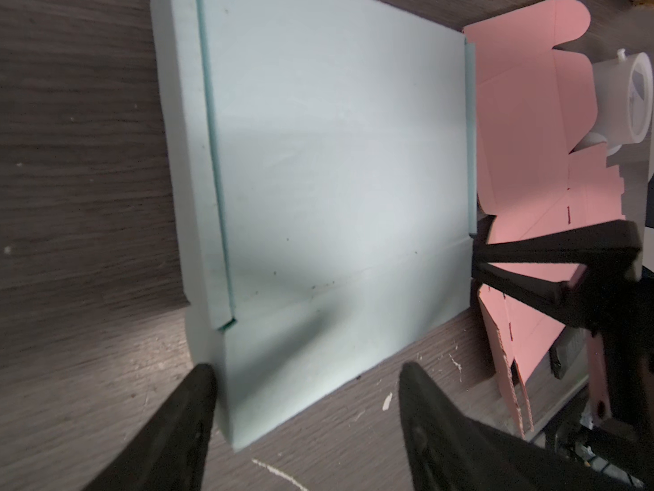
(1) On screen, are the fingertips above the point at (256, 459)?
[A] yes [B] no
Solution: [A] yes
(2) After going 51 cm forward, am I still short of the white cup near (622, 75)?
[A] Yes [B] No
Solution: [B] No
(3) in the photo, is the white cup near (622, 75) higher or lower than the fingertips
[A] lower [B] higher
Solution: [B] higher
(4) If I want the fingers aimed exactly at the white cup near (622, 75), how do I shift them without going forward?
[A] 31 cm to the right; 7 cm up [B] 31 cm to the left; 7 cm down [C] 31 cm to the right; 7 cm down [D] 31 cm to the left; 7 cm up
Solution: [A] 31 cm to the right; 7 cm up
